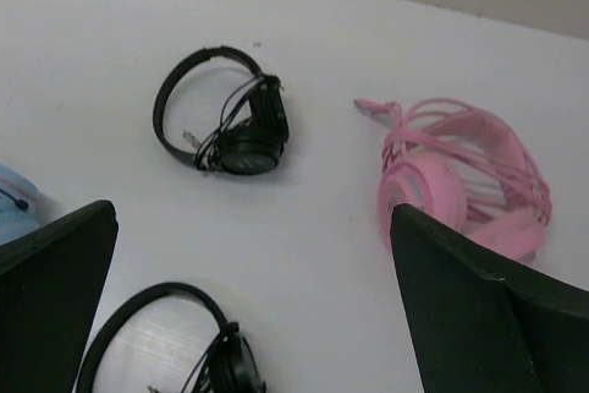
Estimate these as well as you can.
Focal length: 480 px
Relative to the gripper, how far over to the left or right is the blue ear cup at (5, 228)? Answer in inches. 9.5 inches left or so.
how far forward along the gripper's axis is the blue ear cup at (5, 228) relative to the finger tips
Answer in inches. The blue ear cup at (5, 228) is 5.8 inches ahead.
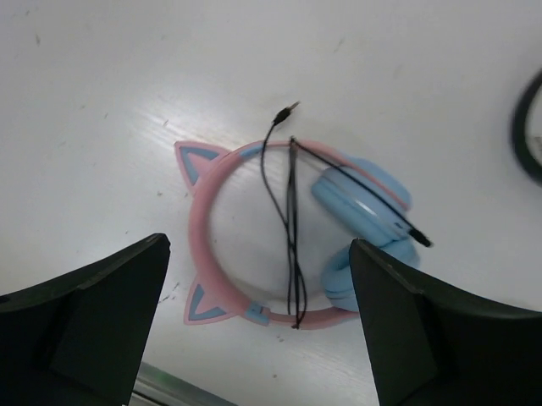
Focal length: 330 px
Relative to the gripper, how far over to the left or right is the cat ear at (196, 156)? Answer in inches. 2.6 inches left or so.
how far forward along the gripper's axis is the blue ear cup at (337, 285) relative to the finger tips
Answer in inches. The blue ear cup at (337, 285) is 1.9 inches ahead.
